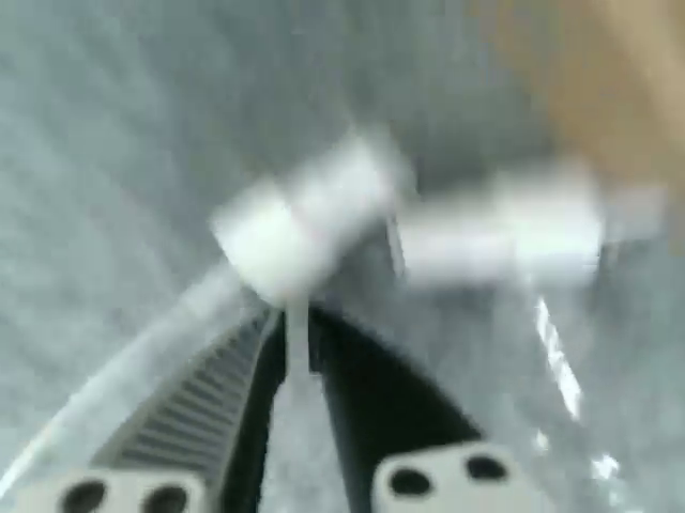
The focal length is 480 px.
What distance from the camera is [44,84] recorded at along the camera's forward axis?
12.0cm

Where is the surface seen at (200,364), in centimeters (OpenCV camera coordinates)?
(-3.0, 2.3, 10.5)

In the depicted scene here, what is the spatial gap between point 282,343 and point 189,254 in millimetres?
33

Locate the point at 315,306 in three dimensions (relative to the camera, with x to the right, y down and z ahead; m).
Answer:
(-0.007, 0.012, 0.127)

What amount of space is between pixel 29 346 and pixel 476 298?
124 millimetres

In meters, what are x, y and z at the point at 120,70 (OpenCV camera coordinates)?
(-0.053, -0.046, 0.117)

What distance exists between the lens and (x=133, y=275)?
0.128 m

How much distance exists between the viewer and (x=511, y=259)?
11.2cm

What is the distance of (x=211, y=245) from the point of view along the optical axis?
0.410ft

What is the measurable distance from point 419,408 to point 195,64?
0.302 ft

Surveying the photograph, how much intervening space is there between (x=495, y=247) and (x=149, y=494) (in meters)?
0.083

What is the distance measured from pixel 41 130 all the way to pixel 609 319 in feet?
0.497

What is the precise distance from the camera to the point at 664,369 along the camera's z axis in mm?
127

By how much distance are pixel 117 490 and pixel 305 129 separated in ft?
0.273

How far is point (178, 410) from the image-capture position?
91 millimetres

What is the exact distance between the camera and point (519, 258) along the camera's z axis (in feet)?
0.365

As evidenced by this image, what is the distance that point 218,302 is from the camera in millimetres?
129

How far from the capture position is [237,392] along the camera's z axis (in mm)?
98
